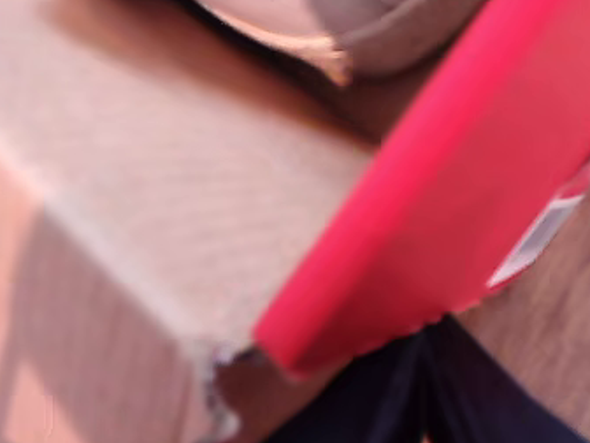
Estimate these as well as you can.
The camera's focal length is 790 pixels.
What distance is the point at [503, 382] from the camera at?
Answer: Approx. 4 in.
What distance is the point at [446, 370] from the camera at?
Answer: Approx. 4 in.
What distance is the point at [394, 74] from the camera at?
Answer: Approx. 7 in.
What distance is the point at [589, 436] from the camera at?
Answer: Approx. 7 in.
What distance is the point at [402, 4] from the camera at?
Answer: Approx. 6 in.
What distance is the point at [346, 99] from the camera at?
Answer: Approx. 7 in.
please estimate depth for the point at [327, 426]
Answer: Approx. 4 in.
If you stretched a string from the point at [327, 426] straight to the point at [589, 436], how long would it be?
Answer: Approx. 4 in.
